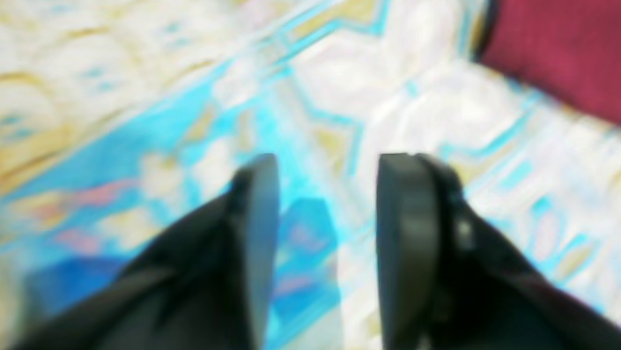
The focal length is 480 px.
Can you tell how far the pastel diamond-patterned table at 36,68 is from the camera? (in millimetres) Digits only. 160
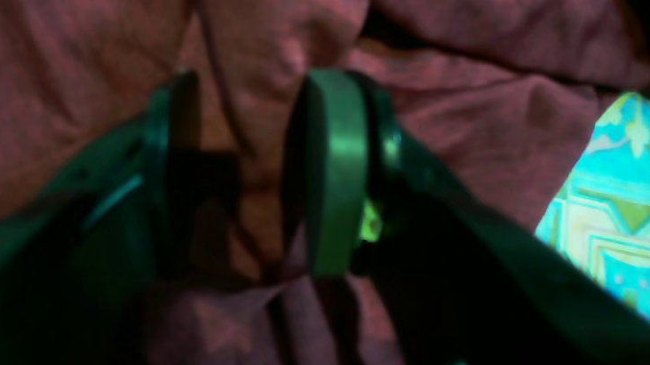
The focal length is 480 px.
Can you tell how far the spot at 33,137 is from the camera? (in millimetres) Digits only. 130
